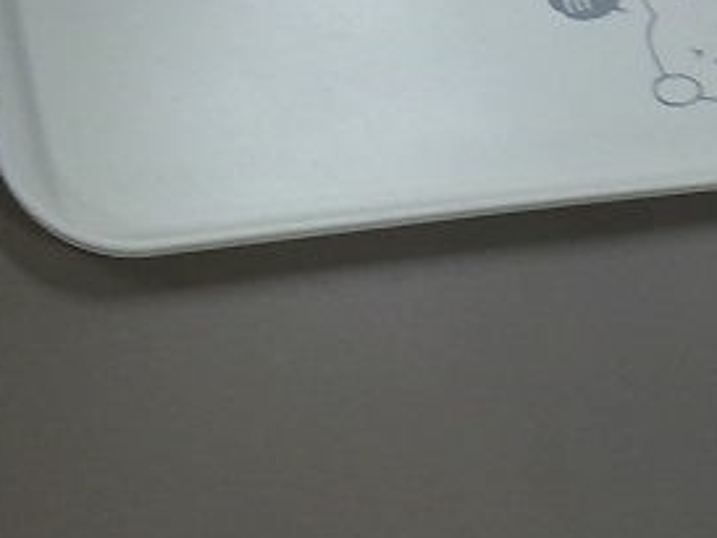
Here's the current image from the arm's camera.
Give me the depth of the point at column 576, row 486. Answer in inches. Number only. 14.5
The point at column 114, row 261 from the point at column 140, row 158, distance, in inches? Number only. 1.3
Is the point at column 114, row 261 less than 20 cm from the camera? no
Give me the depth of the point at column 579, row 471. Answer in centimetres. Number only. 37.1
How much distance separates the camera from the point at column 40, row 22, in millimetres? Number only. 387
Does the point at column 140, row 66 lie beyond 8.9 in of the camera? yes
